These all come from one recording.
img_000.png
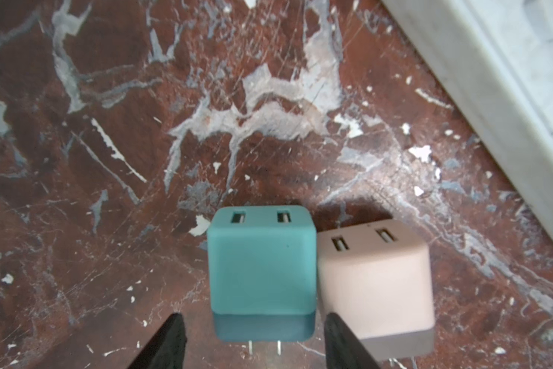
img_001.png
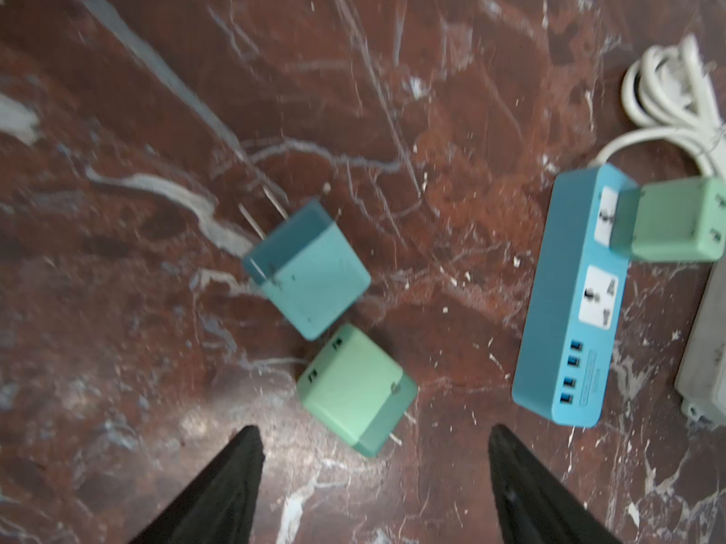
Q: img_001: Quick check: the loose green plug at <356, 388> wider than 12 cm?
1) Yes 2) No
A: 2) No
